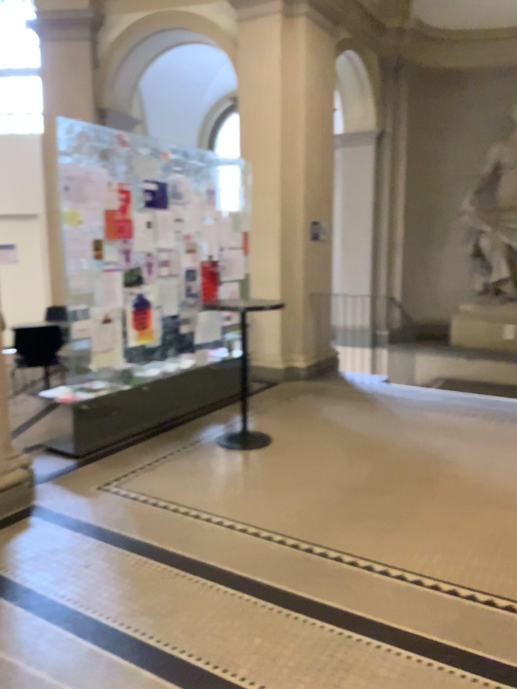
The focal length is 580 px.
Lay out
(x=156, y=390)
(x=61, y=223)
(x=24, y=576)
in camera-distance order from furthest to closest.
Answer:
(x=156, y=390), (x=61, y=223), (x=24, y=576)

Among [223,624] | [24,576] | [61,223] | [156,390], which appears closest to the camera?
[223,624]

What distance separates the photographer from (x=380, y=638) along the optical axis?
2.29 metres

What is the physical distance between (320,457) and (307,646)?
2.06 metres

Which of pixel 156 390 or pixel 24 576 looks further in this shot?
pixel 156 390

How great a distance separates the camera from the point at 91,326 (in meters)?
4.24

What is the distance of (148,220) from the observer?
4.69 meters

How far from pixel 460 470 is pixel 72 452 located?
108 inches

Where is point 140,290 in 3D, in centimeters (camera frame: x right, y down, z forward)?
(-97, -42, 470)

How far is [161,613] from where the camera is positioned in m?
2.44

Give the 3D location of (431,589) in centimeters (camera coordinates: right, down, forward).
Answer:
(77, 111, 261)

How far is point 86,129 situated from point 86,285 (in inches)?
43.2

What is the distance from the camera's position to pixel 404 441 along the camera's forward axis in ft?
14.9

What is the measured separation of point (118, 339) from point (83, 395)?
1.75 ft

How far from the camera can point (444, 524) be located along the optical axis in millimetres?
3215

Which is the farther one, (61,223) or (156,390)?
(156,390)

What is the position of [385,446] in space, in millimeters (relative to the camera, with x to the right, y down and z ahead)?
(962, 801, 4453)

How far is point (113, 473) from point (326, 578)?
1821 mm

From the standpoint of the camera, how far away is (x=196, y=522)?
10.7 ft

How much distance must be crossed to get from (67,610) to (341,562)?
1278 mm

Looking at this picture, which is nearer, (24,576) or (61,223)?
(24,576)

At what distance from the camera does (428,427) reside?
15.9 feet

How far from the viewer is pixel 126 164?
4418 millimetres
